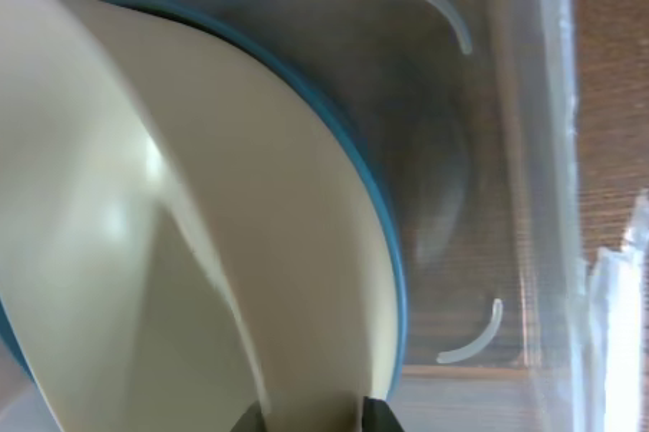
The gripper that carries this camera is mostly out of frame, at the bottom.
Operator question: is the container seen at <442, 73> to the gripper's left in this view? no
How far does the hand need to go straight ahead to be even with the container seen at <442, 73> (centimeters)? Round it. 10
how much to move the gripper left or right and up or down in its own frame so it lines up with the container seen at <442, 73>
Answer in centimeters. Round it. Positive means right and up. 5, 6
